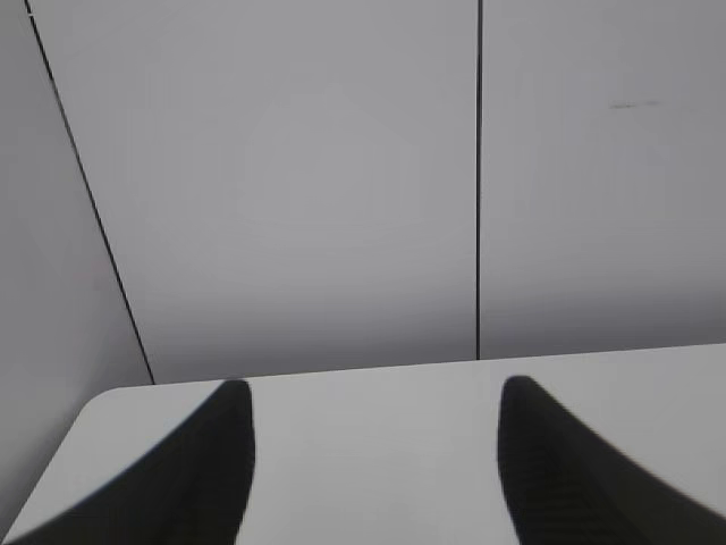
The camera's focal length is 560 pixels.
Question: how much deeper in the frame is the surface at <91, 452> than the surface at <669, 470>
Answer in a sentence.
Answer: It's 2.9 inches farther away.

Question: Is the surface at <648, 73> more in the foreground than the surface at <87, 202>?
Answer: Yes.

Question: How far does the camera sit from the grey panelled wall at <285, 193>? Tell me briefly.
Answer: Roughly 22.9 inches from the viewpoint.

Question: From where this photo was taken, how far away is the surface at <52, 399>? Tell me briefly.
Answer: 21.4 inches.

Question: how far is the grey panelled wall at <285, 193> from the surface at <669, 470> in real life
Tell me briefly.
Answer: Around 16.4 inches, point to point.

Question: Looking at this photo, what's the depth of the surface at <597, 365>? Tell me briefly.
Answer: Looks like 21.2 inches.

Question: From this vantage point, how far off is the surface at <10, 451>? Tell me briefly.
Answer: About 19.4 inches from the camera.

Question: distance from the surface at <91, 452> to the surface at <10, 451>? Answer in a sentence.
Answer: I get 2.6 inches.

